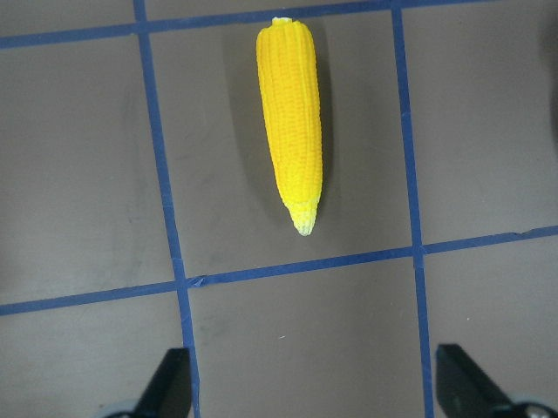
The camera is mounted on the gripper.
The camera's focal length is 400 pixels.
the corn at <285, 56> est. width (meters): 0.05
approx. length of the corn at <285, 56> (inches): 7
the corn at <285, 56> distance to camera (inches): 13
